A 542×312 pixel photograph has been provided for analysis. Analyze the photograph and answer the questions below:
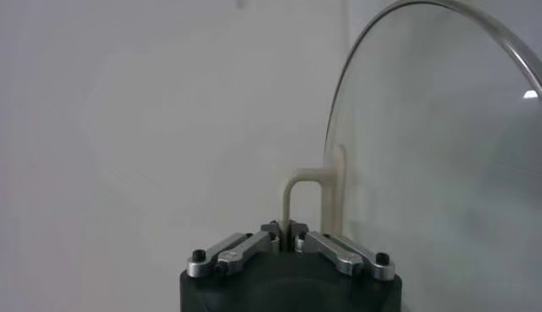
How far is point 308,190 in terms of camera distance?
0.575 metres

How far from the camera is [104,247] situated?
601 millimetres

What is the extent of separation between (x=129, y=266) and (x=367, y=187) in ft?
1.734

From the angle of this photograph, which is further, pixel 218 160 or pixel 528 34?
pixel 218 160

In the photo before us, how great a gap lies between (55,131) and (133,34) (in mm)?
259

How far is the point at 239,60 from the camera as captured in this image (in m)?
0.551

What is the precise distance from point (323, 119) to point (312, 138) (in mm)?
45

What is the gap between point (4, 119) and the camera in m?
0.561

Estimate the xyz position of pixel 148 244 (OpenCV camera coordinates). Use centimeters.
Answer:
(-26.7, 18.8, 59.8)

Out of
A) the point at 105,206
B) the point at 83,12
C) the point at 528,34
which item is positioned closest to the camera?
the point at 528,34

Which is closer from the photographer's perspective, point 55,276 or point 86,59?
point 86,59

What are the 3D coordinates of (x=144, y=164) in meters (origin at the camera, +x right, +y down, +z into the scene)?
(-0.266, 0.014, 0.578)

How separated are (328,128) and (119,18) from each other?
463 mm

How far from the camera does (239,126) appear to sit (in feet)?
1.855

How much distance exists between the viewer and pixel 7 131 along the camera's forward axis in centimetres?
56.5

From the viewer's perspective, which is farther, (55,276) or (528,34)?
(55,276)

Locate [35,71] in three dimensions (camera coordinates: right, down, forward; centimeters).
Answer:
(-47.0, -16.9, 54.8)

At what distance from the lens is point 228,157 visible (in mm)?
573

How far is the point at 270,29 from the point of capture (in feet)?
1.781

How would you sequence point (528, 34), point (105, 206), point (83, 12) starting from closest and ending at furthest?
point (528, 34), point (83, 12), point (105, 206)

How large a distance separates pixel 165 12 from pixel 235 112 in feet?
0.775

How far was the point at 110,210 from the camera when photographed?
1.938 feet

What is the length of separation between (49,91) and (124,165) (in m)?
0.207
